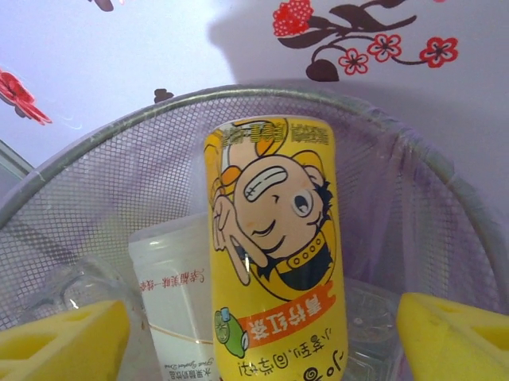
- How do I reposition the tool tip sideways and up or down so it's aimed at the yellow bottle at 280,317? I need it in centimetres.
- Right 0.7 cm, then down 1.7 cm
- In the direction the gripper is pointing, how far off is the yellow bottle at 280,317? I need it in centimetres.
- 1.4 cm
